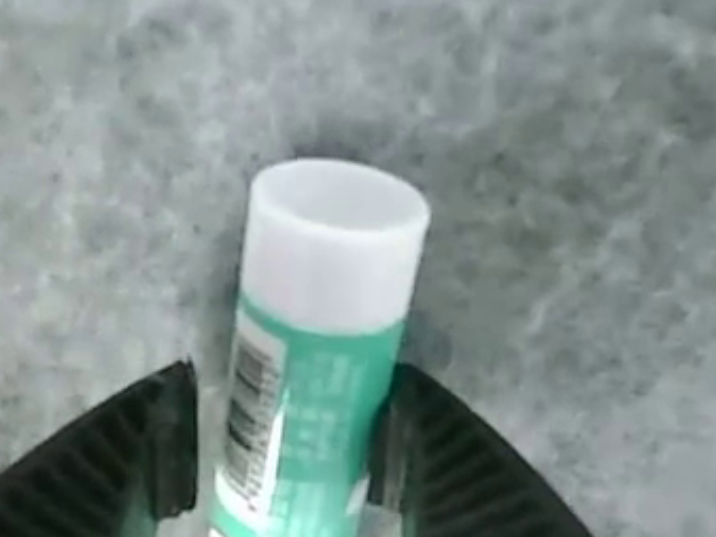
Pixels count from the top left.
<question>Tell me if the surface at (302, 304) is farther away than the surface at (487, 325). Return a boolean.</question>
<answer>False</answer>
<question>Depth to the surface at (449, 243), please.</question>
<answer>12.1 centimeters.</answer>
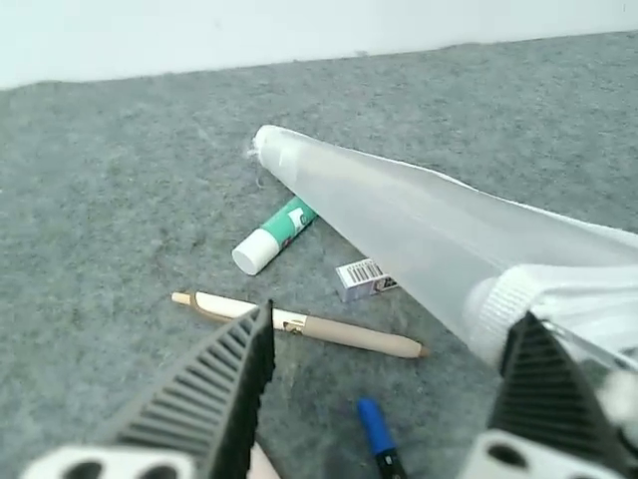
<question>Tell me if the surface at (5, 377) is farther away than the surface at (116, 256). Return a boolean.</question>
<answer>False</answer>
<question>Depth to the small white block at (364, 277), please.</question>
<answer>26.2 centimeters.</answer>
